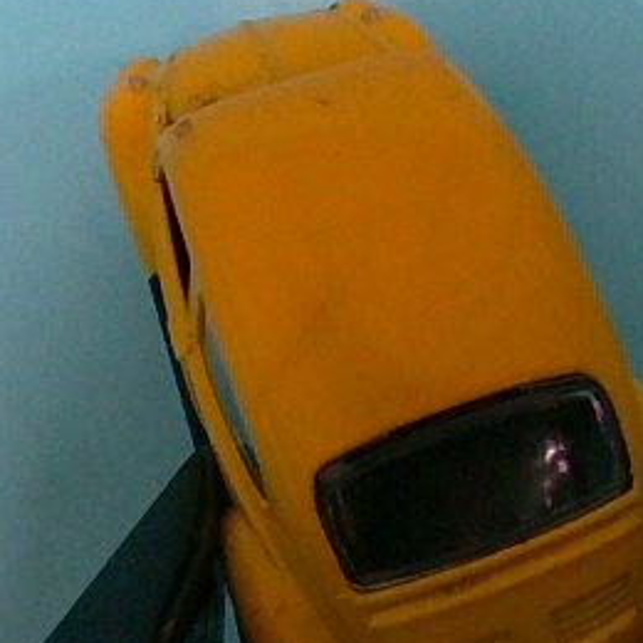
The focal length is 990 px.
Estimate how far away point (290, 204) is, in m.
0.09
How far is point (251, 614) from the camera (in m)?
0.08
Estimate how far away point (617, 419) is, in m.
0.08
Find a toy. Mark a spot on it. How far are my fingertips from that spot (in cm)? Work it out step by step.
Where the fingertips would meet: pixel (441, 464), depth: about 10.2 cm
Toy: pixel (473, 557), depth: about 7.4 cm
Forward = object depth - fingertip depth = 7.4 - 10.2 = -2.8 cm
Right of the fingertips: about 0.0 cm
Down from the fingertips: about 0.1 cm
Straight-line distance = sqrt(forward^2 + right^2 + down^2) = sqrt((-2.8)^2 + 0.0^2 + 0.1^2) = 2.8 cm
